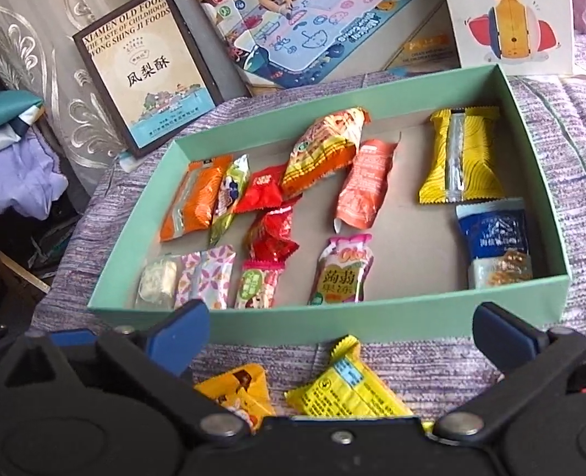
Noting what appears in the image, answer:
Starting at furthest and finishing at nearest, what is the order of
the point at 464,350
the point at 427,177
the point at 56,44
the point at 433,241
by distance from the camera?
the point at 56,44
the point at 427,177
the point at 433,241
the point at 464,350

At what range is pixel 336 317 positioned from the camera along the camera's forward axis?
0.822 feet

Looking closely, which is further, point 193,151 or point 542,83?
point 193,151

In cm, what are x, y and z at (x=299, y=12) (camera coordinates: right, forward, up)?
(0.3, 46.3, 28.4)

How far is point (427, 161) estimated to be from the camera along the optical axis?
35.5cm

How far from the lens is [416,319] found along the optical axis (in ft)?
0.781

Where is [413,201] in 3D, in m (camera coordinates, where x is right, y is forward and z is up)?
(0.101, 0.334, 0.030)

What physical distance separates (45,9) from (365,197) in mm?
572

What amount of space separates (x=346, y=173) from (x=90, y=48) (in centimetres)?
44.6

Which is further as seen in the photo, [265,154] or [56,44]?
[56,44]

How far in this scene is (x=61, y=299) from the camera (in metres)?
0.457

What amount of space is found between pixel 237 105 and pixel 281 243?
0.338m

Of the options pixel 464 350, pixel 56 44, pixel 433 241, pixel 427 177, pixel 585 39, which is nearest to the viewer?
pixel 464 350

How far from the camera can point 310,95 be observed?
20.51 inches

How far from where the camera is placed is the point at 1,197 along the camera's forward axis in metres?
0.436

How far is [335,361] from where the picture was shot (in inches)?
10.33

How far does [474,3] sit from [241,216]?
33.5 cm

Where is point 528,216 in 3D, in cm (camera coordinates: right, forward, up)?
(17.2, 26.5, 1.4)

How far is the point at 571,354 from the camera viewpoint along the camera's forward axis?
6.7cm

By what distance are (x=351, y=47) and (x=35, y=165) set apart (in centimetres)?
45.1

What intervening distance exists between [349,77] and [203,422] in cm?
53.9

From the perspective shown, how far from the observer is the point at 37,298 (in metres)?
0.849

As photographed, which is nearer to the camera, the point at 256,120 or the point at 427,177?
the point at 427,177
